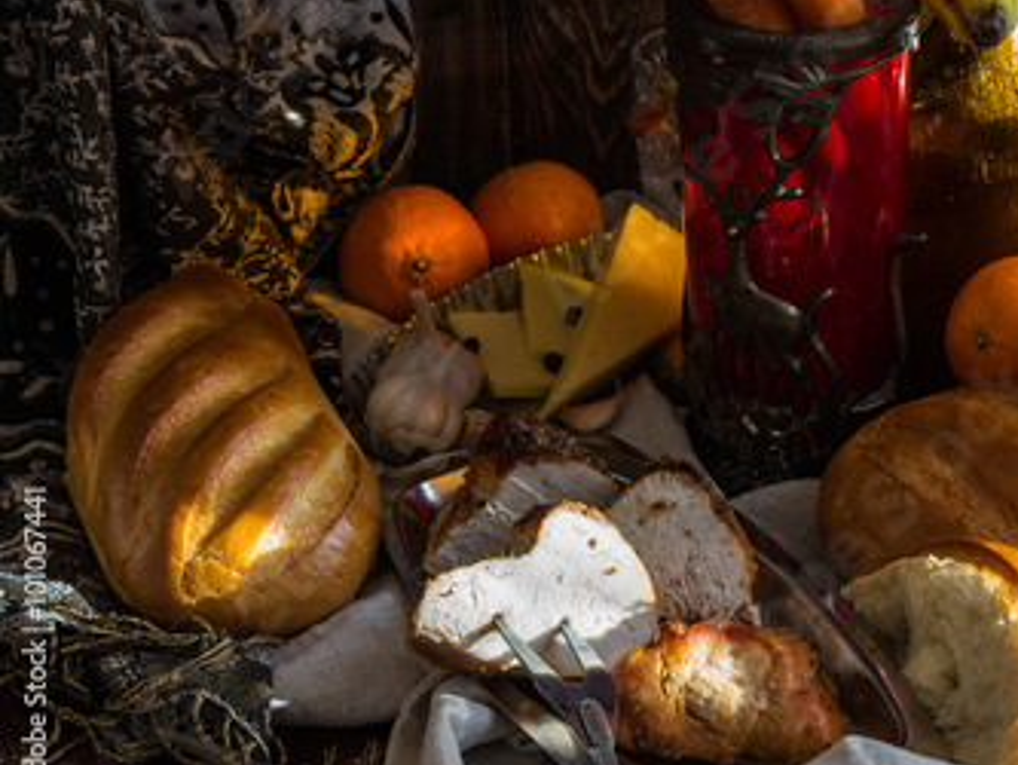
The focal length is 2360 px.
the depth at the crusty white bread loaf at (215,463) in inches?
38.2 inches

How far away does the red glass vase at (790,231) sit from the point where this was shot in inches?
40.6 inches

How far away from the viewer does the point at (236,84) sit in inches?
42.7 inches

